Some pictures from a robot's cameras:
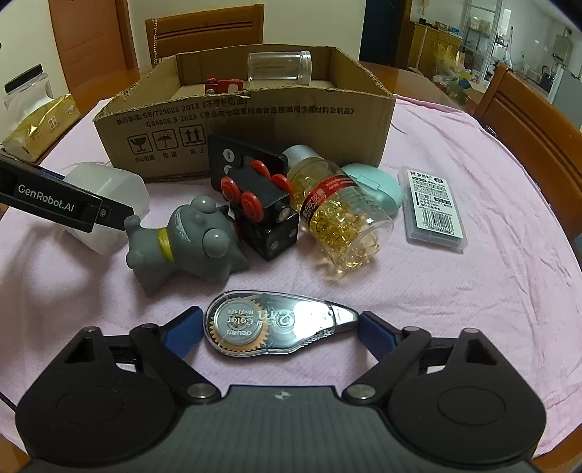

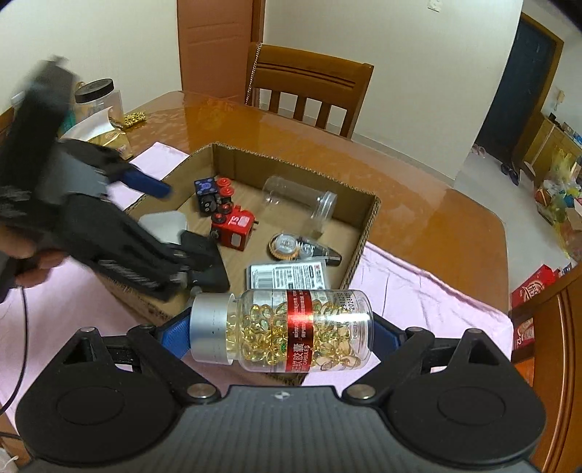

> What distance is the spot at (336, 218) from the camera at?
37.1 cm
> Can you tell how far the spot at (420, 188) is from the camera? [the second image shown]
46.1 cm
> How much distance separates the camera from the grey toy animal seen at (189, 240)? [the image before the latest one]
14.3 cm
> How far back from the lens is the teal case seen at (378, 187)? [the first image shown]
19.6 cm
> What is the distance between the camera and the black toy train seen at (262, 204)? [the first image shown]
15.0 cm
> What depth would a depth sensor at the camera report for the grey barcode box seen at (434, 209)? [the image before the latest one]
20.1 cm
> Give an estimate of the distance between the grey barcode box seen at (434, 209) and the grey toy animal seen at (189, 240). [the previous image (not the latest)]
19.1 cm
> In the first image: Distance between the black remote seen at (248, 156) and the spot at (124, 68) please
226.5 cm
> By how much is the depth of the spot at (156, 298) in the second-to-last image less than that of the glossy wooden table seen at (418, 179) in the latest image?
32.4 cm
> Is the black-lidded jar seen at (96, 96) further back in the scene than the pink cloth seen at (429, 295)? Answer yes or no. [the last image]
yes
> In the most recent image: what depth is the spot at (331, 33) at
145.3 cm
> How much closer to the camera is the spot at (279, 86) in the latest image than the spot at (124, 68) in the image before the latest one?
77.5 cm
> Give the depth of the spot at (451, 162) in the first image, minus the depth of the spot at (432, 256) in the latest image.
-9.8 cm
